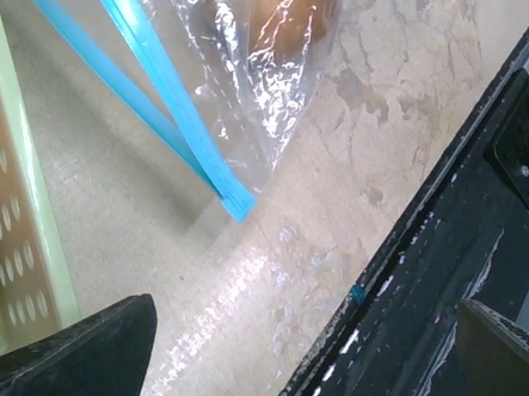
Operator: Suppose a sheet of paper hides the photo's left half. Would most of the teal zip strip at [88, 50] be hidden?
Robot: yes
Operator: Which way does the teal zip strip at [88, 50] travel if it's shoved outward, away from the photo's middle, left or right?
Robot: left
